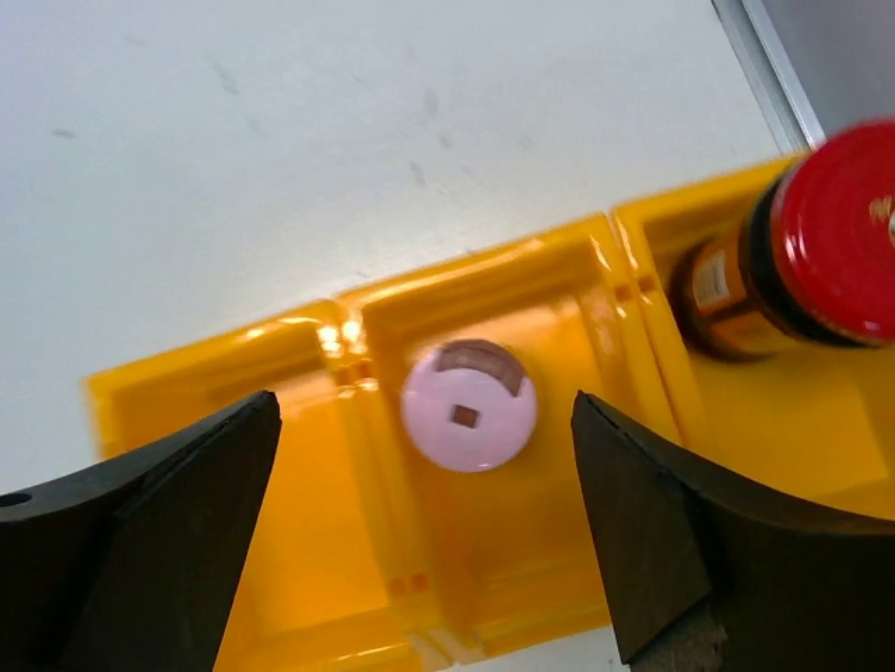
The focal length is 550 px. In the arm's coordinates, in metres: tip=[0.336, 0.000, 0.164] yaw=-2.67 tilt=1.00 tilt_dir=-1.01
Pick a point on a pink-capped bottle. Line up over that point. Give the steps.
Pink-capped bottle: at (470, 405)
Going straight down, the gripper lands at: (445, 405)
Error right in the image ≈ 0.008 m
Error up in the image ≈ 0.000 m
Image right, in the arm's axes = (cos(yaw), sin(yaw)) = (cos(-2.67), sin(-2.67)) = (-0.891, -0.454)
Image up, in the arm's axes = (-sin(yaw), cos(yaw)) = (0.454, -0.891)
Move = error right · image right + error up · image up = 0.008 · (-0.891, -0.454) + 0.000 · (0.454, -0.891) = (-0.007, -0.004) m
Target = tip + move = (0.336, 0.000) + (-0.007, -0.004) = (0.329, -0.004) m
Length of the move = √((-0.007)² + (-0.004)²) = 0.008 m
Lined up before the move (within 0.02 m)? 0.008 < 0.02, so yes
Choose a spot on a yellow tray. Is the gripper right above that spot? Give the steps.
Yellow tray: at (490, 560)
Going straight down, the gripper lands at: (445, 405)
Error right in the image ≈ 0.010 m
Error up in the image ≈ -0.080 m
Image right, in the arm's axes = (cos(yaw), sin(yaw)) = (cos(-2.67), sin(-2.67)) = (-0.891, -0.454)
Image up, in the arm's axes = (-sin(yaw), cos(yaw)) = (0.454, -0.891)
Move = error right · image right + error up · image up = 0.010 · (-0.891, -0.454) + (-0.080) · (0.454, -0.891) = (-0.045, 0.067) m
Target = tip + move = (0.336, 0.000) + (-0.045, 0.067) = (0.291, 0.067) m
Length of the move = √((-0.045)² + 0.067²) = 0.081 m
Lined up (within 0.02 m)? 0.081 ≥ 0.02, so no
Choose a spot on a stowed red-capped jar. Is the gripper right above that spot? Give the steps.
Stowed red-capped jar: at (825, 238)
Going straight down, the gripper lands at: (445, 405)
Error right in the image ≈ 0.112 m
Error up in the image ≈ 0.048 m
Image right, in the arm's axes = (cos(yaw), sin(yaw)) = (cos(-2.67), sin(-2.67)) = (-0.891, -0.454)
Image up, in the arm's axes = (-sin(yaw), cos(yaw)) = (0.454, -0.891)
Move = error right · image right + error up · image up = 0.112 · (-0.891, -0.454) + 0.048 · (0.454, -0.891) = (-0.078, -0.094) m
Target = tip + move = (0.336, 0.000) + (-0.078, -0.094) = (0.258, -0.094) m
Length of the move = √((-0.078)² + (-0.094)²) = 0.122 m
Lined up (within 0.02 m)? 0.122 ≥ 0.02, so no
